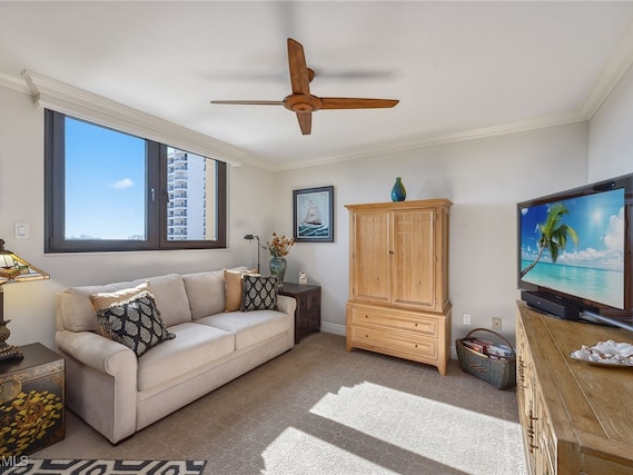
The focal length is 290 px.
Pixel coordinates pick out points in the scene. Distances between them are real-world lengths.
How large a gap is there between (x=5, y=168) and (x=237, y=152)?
7.06ft

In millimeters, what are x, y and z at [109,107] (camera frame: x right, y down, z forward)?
(-1733, -1088, 2367)

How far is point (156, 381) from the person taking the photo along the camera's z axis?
184cm

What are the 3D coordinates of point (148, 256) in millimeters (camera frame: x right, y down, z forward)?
(-1672, 189, 2821)

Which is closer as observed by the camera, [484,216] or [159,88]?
[159,88]

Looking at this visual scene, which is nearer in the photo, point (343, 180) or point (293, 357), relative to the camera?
point (293, 357)

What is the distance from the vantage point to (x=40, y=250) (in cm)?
211

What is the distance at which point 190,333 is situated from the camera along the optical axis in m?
2.30

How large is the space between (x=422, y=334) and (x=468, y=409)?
728 mm

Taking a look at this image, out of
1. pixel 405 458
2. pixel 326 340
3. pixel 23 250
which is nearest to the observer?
pixel 405 458

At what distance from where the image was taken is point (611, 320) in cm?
136

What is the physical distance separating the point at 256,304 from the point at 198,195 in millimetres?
1515

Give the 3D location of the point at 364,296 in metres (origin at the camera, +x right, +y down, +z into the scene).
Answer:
(0.51, 0.64, 3.14)

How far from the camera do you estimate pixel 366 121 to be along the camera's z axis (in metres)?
2.75

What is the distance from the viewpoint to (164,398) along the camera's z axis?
194cm

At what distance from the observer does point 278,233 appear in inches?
170

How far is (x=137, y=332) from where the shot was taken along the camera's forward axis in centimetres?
191

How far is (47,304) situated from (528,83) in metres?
3.91

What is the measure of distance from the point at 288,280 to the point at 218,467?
274cm

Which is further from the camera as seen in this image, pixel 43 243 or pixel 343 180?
pixel 343 180

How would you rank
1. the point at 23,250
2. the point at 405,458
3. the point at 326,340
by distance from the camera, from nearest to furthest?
the point at 405,458
the point at 23,250
the point at 326,340

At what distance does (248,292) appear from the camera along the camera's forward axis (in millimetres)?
3024

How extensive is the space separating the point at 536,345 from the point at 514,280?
178 cm
